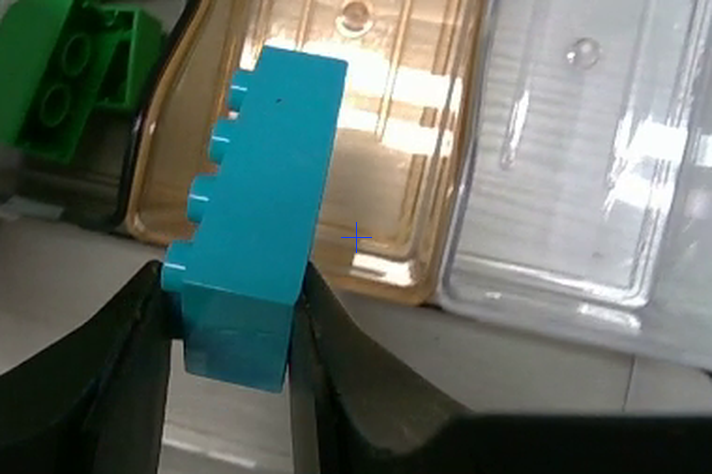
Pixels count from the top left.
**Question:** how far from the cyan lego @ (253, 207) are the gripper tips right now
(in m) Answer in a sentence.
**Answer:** Distance from the claw tips to the cyan lego @ (253, 207) is estimated at 0.027 metres.

